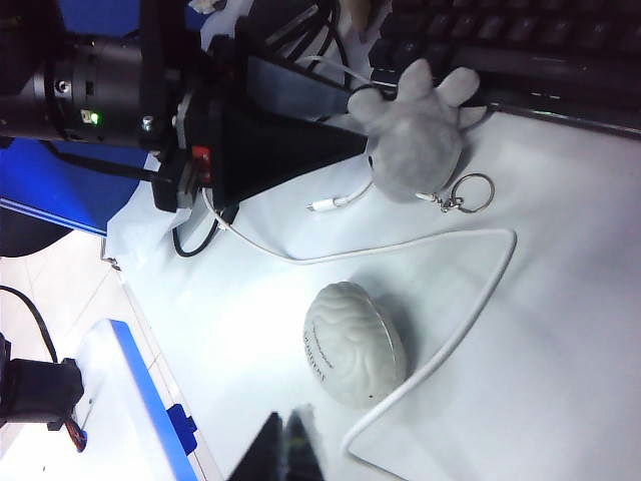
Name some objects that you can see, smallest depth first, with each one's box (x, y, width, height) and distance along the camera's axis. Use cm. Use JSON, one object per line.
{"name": "black keyboard", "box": [370, 0, 271, 136], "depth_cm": 22.8}
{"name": "gray plush keychain", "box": [330, 59, 157, 143], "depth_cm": 24.8}
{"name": "white usb cable", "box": [306, 180, 67, 32], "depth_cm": 33.7}

